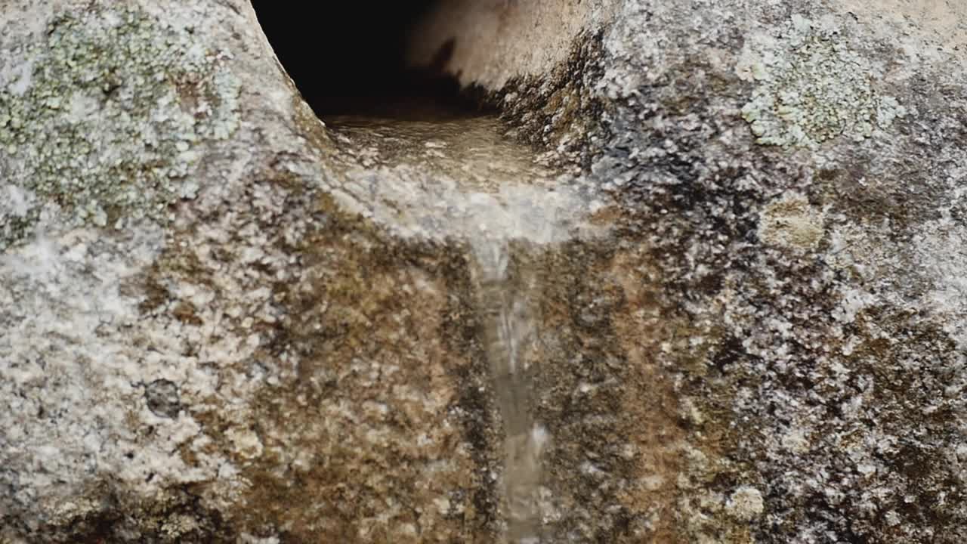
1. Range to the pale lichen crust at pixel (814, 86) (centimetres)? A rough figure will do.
Measured from the camera, the pale lichen crust at pixel (814, 86) is 46 centimetres away.
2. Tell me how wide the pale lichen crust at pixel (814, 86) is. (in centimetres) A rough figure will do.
Width-wise, the pale lichen crust at pixel (814, 86) comes in at 6 centimetres.
